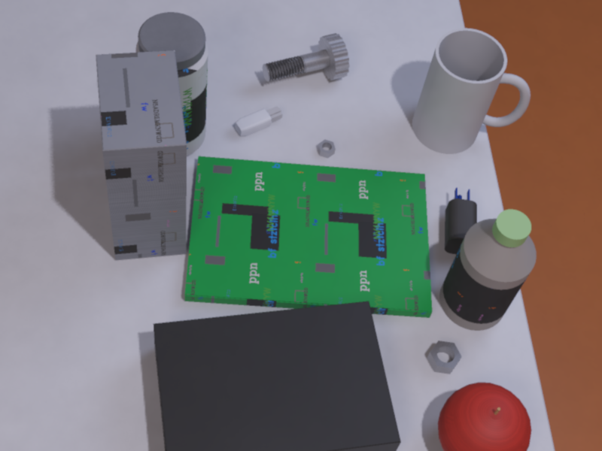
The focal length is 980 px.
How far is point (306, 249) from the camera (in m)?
0.936
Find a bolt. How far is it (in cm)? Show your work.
Position in the image: (314, 61)
Opposite edges: (263, 74), (347, 53)
Apparent span = √((347 − 263)² + (74 − 53)²) = 87 px
Physical span ≈ 9.1 cm
Distance = focal length × physical span / apparent span = 980 × 9.1 / 87 = 102.5 cm
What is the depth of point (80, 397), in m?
0.849
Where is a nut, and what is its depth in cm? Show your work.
Position in the image: (447, 349)
Opposite edges: (434, 371), (453, 342)
Apparent span = √((453 − 434)² + (371 − 342)²) = 35 px
Physical span ≈ 3.2 cm
Distance = focal length × physical span / apparent span = 980 × 3.2 / 35 = 89.6 cm
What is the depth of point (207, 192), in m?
0.959
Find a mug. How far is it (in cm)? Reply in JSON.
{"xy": [460, 100], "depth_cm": 95.5}
